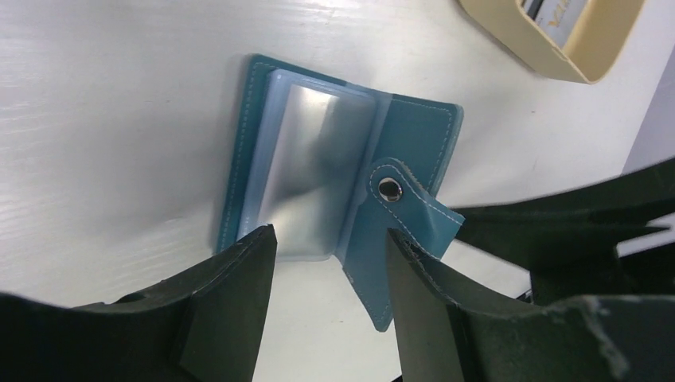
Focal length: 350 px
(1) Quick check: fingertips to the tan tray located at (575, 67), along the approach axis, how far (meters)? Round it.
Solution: 0.15 m.
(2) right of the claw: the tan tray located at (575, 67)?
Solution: Yes.
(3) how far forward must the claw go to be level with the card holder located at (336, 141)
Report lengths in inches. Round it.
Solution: 2 in.
